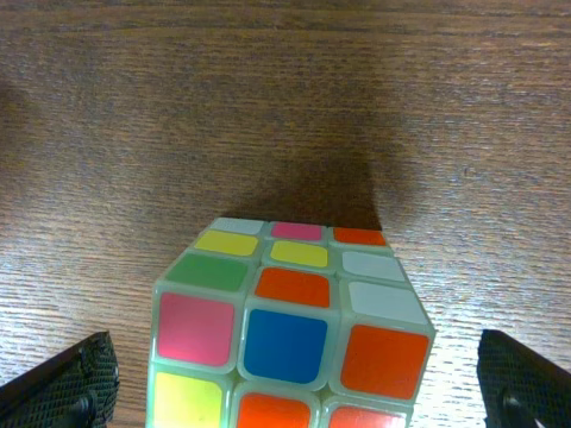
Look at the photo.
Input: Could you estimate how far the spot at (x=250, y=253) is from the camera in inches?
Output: 3.7 inches or so.
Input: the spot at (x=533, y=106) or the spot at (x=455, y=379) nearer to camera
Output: The spot at (x=533, y=106), by the look of it.
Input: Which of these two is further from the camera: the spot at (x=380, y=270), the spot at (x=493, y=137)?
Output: That's the spot at (x=493, y=137).
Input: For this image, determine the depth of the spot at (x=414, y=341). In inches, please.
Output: I'd say 2.8 inches.
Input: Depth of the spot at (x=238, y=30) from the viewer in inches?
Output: I'd estimate 4.5 inches.
